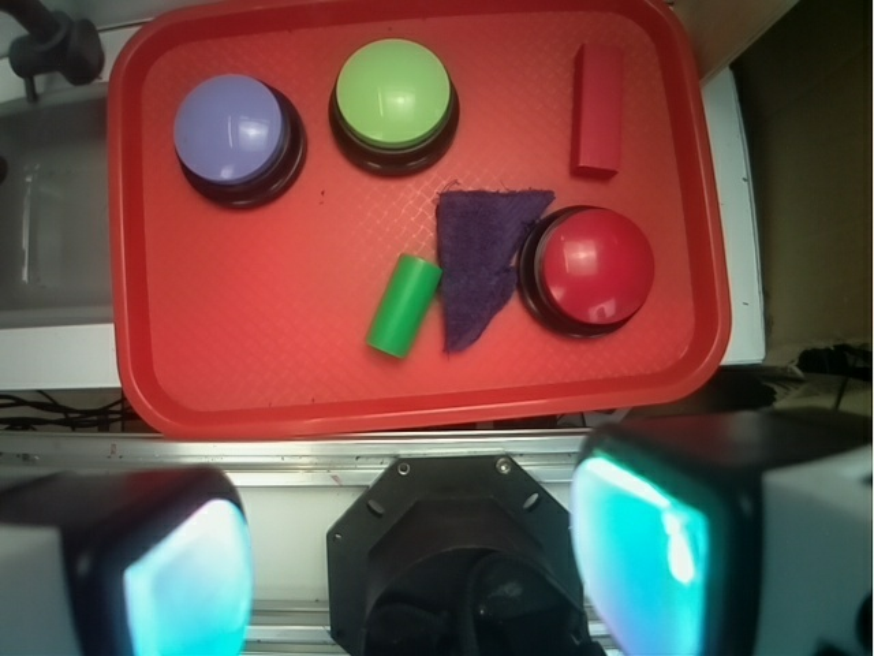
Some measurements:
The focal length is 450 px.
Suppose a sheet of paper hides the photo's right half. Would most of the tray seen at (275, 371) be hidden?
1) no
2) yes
1)
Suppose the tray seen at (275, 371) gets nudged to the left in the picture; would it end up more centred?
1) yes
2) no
2)
